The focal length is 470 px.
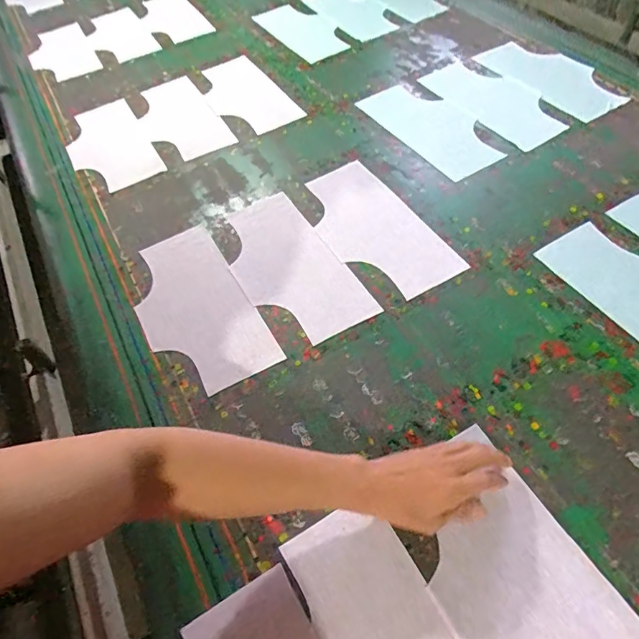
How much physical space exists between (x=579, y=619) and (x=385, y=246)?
51.0 centimetres

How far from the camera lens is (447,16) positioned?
124.6cm

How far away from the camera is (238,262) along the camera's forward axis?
2.453 feet

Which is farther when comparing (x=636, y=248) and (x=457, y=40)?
(x=457, y=40)

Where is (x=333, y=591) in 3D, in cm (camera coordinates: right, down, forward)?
(1.4, 27.3, 47.6)

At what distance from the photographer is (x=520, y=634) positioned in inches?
17.43

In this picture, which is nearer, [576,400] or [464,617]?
[464,617]

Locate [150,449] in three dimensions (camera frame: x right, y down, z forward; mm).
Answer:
(-143, 110, 401)

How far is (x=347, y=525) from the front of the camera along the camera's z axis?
0.51 m

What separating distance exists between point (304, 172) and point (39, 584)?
0.71 meters

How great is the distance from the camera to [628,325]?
0.63 metres

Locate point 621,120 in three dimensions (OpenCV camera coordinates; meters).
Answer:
(0.567, -0.374, 0.891)

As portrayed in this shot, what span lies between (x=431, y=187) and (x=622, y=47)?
66.3cm

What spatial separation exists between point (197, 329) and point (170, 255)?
159mm

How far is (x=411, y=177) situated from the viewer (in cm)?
83.3

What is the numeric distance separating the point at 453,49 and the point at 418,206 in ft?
1.92

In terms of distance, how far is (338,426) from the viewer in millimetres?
577

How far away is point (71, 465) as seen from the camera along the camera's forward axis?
351 millimetres

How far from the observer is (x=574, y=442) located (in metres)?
0.54

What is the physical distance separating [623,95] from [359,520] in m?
0.95

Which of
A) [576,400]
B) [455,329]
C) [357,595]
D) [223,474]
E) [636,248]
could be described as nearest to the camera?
[223,474]

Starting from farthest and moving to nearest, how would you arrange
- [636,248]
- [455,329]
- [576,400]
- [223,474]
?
[636,248], [455,329], [576,400], [223,474]

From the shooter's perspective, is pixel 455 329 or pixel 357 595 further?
pixel 455 329
